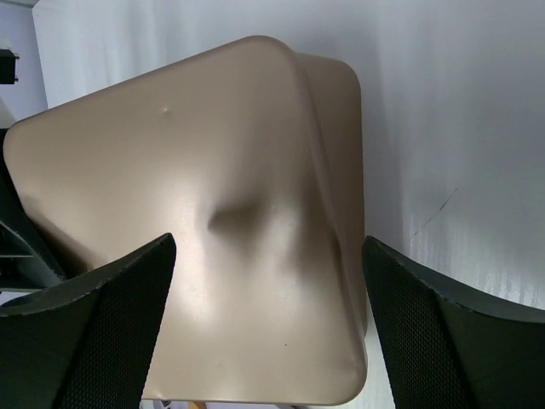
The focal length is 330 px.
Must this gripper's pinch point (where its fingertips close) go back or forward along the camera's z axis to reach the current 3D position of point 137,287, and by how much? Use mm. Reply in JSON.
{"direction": "back", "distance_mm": 41}

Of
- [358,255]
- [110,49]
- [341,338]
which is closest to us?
[341,338]

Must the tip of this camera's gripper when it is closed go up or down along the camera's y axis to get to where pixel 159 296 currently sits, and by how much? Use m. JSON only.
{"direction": "down", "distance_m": 0.018}

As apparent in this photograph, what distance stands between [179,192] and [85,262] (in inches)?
3.24

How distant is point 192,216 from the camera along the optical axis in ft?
0.527

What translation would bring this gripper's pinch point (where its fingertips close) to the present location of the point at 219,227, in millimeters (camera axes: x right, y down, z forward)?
(-23, -7, 8)

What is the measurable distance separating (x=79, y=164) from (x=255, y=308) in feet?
0.393

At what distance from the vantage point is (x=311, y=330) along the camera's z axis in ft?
0.501

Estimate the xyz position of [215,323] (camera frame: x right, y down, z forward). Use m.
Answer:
(-0.031, 0.062, 0.173)

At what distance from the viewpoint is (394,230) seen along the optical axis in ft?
0.596

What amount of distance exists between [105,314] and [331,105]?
0.121m

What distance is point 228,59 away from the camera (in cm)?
13.9

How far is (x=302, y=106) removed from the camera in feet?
0.434

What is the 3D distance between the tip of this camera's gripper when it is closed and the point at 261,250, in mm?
5

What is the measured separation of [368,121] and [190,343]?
15.6 centimetres

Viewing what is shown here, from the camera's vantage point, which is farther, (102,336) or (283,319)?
(283,319)

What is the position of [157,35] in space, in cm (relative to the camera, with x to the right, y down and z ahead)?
(-11.3, -16.5, 32.3)

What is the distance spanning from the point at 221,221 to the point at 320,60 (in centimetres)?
8.8

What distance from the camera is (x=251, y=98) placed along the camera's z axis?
138 millimetres

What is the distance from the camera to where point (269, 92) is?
13.5 cm

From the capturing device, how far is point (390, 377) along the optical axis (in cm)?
11.4

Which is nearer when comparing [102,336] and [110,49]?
[102,336]

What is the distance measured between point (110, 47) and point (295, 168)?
0.385 m

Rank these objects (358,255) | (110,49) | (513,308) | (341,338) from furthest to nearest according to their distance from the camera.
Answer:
(110,49), (358,255), (341,338), (513,308)

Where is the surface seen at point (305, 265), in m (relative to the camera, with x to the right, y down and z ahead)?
(0.014, 0.027, 0.147)

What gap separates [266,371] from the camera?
0.554ft

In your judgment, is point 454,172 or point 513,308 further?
point 454,172
